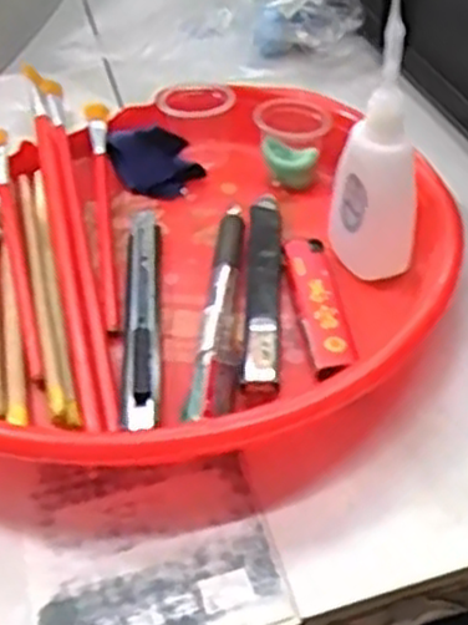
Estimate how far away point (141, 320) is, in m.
0.372
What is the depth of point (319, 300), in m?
0.370
